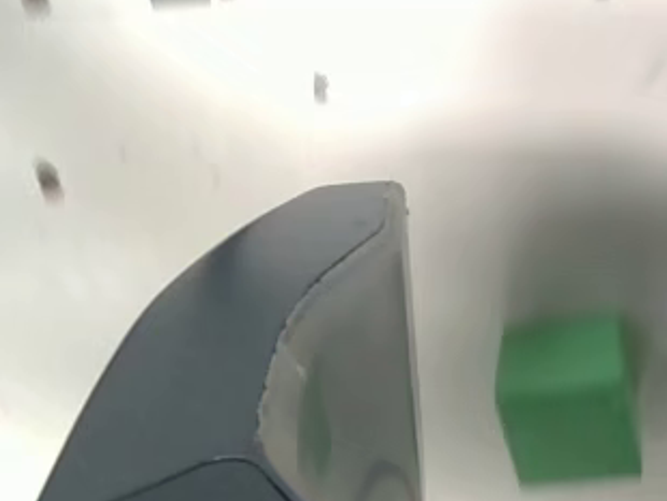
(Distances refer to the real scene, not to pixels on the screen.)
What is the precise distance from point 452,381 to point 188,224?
110mm

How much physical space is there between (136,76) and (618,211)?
0.524ft

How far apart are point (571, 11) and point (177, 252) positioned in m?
0.159

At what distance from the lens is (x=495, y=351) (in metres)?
0.294

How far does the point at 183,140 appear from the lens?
285 mm

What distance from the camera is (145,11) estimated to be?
0.266 metres

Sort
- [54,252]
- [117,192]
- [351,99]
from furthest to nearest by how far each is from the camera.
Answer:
1. [54,252]
2. [117,192]
3. [351,99]

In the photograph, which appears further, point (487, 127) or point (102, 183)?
point (102, 183)

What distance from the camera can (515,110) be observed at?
250mm

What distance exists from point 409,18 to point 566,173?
6.7 cm

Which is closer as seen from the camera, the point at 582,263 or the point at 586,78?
the point at 586,78

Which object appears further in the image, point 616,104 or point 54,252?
point 54,252

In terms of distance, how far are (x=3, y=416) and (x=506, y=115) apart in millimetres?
259

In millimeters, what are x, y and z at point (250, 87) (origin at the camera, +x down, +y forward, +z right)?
(-51, 269, -26)

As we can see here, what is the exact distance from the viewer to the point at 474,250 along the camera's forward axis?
0.907ft

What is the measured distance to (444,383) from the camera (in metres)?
0.306

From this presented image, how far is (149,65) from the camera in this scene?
0.274 meters

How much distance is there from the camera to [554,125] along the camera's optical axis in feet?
0.817

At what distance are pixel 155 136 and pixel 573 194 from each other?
13.8 centimetres

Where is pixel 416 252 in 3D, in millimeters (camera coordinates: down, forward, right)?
(1, 282, 28)

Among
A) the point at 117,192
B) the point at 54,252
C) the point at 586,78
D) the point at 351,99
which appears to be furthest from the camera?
the point at 54,252

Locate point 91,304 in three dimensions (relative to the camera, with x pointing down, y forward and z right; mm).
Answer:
(21, 331, -93)

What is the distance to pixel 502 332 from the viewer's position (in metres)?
0.289
